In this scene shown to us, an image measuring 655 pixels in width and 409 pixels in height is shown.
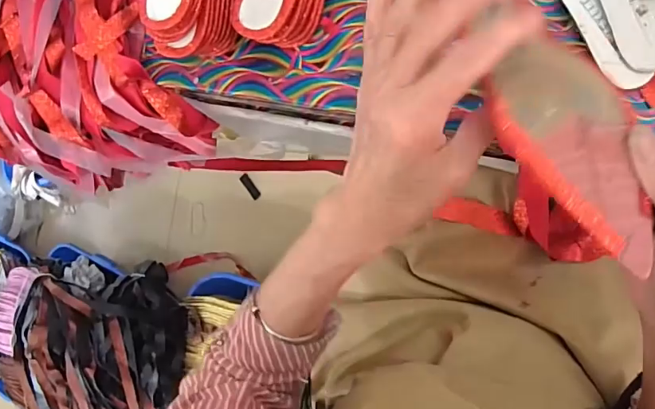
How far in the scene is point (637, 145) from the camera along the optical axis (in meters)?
0.213

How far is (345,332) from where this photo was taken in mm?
500

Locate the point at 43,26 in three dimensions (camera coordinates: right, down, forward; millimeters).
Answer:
(-332, -208, 472)

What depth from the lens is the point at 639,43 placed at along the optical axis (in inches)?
12.73

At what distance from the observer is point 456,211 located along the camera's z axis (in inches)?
18.04

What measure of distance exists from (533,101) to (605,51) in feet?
0.583

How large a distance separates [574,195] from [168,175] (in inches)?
50.00

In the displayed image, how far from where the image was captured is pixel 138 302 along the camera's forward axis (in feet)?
3.589

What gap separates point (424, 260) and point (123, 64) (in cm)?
37.8

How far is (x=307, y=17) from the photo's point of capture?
0.418 meters

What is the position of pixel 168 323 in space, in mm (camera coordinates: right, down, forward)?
(-353, 255, 1015)

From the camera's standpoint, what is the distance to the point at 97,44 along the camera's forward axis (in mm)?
488

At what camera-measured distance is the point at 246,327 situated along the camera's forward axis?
341 mm

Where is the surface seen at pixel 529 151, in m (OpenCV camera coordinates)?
(0.099, -0.027, 0.227)

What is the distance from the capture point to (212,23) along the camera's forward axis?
16.35 inches
